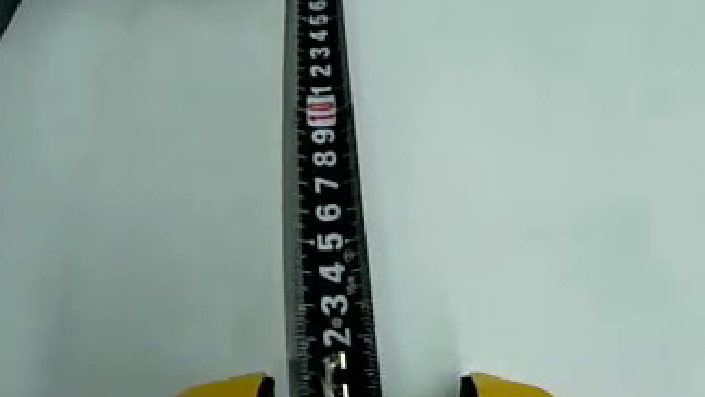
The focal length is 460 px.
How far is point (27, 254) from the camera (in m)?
0.145
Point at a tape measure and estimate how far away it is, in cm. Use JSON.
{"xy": [335, 369], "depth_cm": 9.9}
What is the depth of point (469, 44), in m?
0.199
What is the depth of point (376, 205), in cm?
16.0
